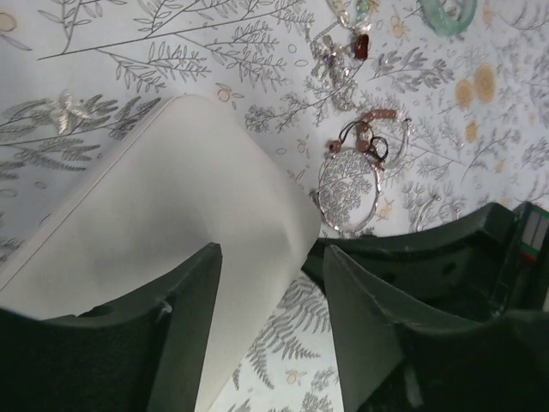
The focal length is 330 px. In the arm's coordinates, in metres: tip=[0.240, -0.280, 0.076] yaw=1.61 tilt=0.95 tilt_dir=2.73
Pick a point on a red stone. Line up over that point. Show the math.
Red stone: pixel (363, 42)
Going straight down, the gripper lands at: (247, 246)
Gap right in the picture ≈ 0.115 m
Gap up in the picture ≈ 0.140 m
Picture right, in the arm's axes = (cos(yaw), sin(yaw)) = (cos(1.61), sin(1.61)) = (-0.039, 0.999)
Picture up, in the arm's axes = (-sin(yaw), cos(yaw)) = (-0.999, -0.039)
Move = gap right × picture right + gap up × picture up = 0.115 × (-0.039, 0.999) + 0.140 × (-0.999, -0.039) = (-0.144, 0.109) m
Target = tip + move = (0.240, -0.280) + (-0.144, 0.109) = (0.096, -0.171) m
Distance to move = √((-0.144)² + 0.109²) = 0.181 m
Lined up already (within 0.02 m)? 0.181 ≥ 0.02, so no
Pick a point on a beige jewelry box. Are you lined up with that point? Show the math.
Beige jewelry box: pixel (187, 184)
Going straight down, the gripper lands at: (247, 246)
Gap right in the picture ≈ -0.029 m
Gap up in the picture ≈ 0.030 m
Picture right, in the arm's axes = (cos(yaw), sin(yaw)) = (cos(1.61), sin(1.61)) = (-0.039, 0.999)
Picture up, in the arm's axes = (-sin(yaw), cos(yaw)) = (-0.999, -0.039)
Move = gap right × picture right + gap up × picture up = -0.029 × (-0.039, 0.999) + 0.030 × (-0.999, -0.039) = (-0.029, -0.030) m
Target = tip + move = (0.240, -0.280) + (-0.029, -0.030) = (0.211, -0.310) m
Distance to move = √((-0.029)² + (-0.030)²) = 0.042 m
Lined up (within 0.02 m)? 0.042 ≥ 0.02, so no
